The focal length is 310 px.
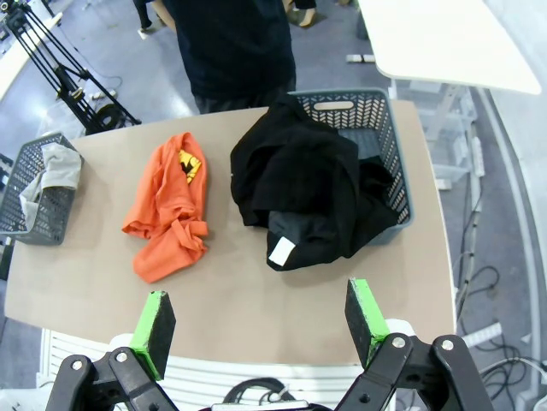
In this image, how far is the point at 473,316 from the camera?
1.244m

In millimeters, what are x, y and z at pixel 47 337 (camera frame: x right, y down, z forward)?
(-725, 396, 755)

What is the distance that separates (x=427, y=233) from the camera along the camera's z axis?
580mm

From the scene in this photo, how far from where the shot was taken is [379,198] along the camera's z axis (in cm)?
55.6

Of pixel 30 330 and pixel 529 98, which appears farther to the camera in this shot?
pixel 30 330

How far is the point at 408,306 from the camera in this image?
53.3 centimetres

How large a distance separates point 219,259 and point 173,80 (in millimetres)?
2014

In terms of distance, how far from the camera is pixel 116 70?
7.831 ft

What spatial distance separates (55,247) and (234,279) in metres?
0.540

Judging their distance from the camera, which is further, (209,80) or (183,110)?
(183,110)

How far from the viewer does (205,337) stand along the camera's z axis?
57.0cm

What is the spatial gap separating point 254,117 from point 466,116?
1456 mm

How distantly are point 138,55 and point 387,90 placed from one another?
7.118ft

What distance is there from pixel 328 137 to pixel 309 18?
7.543 feet

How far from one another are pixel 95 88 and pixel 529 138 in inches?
130.43

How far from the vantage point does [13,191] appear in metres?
0.704

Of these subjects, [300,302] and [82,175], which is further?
[82,175]

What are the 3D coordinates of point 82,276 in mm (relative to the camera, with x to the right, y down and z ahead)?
(-473, 153, 663)

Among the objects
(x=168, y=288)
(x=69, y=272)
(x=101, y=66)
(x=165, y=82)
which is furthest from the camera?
(x=101, y=66)

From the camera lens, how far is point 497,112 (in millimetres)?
1636

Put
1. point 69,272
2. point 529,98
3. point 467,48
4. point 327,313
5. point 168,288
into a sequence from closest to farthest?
point 327,313 → point 168,288 → point 69,272 → point 467,48 → point 529,98

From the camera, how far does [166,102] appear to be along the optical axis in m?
2.070

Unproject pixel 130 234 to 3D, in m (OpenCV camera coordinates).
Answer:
(-0.336, 0.047, 0.682)
